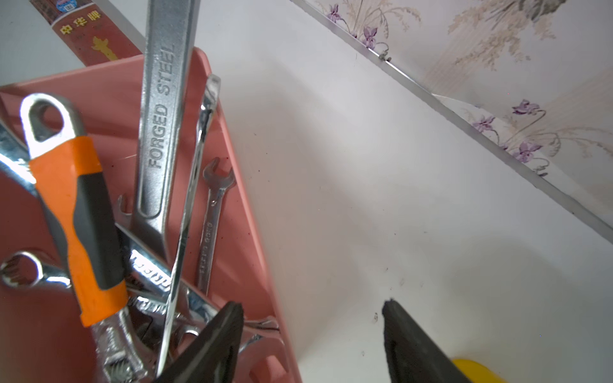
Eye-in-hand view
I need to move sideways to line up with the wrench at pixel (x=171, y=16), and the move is 8 centimeters to the left.
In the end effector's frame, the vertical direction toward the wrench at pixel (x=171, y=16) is up.
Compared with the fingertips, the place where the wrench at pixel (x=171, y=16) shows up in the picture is higher.
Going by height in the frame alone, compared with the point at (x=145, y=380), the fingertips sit higher.
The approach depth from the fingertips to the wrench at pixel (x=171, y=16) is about 8 centimeters.
